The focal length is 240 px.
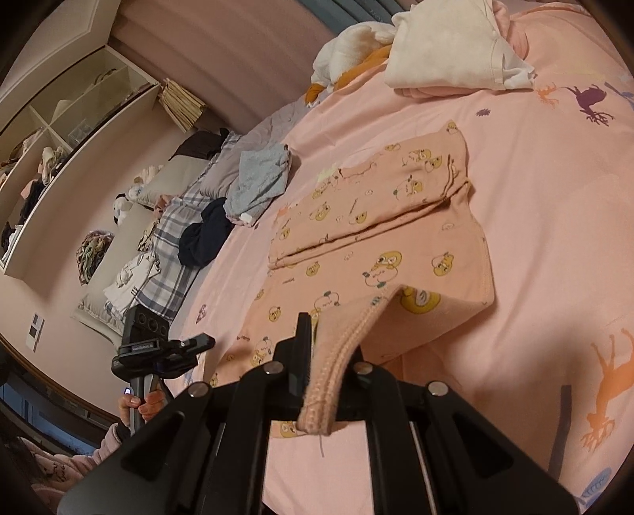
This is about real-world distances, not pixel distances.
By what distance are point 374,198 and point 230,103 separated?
1.588 meters

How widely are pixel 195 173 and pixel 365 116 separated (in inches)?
44.43

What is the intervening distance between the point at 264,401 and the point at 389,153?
1.288ft

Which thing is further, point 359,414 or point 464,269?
point 464,269

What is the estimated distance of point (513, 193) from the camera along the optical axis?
16.5 cm

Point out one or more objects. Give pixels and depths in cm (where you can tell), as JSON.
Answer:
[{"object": "pink bed sheet", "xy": [554, 189]}, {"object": "dark garment", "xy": [202, 237], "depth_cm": 79.8}, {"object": "plaid blanket", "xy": [170, 256], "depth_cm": 85.3}]

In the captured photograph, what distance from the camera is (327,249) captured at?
34.0 cm

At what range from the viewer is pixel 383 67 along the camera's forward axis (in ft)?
1.410

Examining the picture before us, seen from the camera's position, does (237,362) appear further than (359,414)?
Yes

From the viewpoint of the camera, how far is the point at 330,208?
0.399 meters

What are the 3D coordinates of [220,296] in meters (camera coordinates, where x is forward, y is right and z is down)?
(0.560, -0.239, 0.088)

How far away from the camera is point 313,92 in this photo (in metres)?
0.954

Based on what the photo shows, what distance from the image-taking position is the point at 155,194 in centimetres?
114.4

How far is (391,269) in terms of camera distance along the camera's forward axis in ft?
0.784

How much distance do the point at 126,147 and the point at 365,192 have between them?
5.937 feet

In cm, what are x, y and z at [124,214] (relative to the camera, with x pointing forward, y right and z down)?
(109.0, -115.2, -27.6)

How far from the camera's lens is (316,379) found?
0.077 meters

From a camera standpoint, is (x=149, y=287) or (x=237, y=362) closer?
(x=237, y=362)
